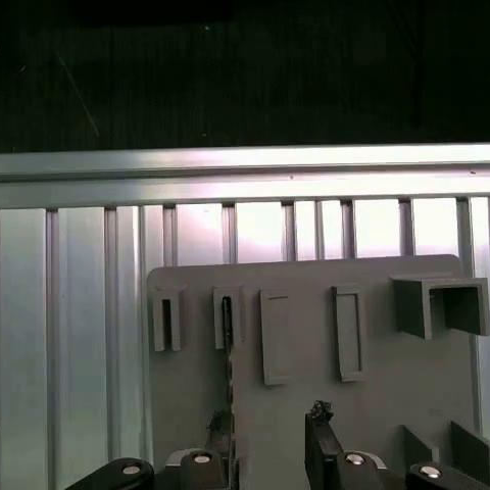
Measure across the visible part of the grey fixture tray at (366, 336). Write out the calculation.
True span ≈ 21.0 cm
Edges: (150, 377), (473, 370)
Span in pixels = sqrt((473 - 150)^2 + (377 - 370)^2) = 323 px
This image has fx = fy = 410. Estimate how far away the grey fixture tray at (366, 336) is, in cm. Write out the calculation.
Depth = focal length * true span / span in pixels = 410 * 21.0 / 323 = 26.7 cm
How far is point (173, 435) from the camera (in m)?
0.259
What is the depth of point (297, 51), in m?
1.040
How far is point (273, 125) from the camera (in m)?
1.026
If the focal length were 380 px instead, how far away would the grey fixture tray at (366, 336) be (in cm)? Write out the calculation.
Depth = focal length * true span / span in pixels = 380 * 21.0 / 323 = 24.7 cm
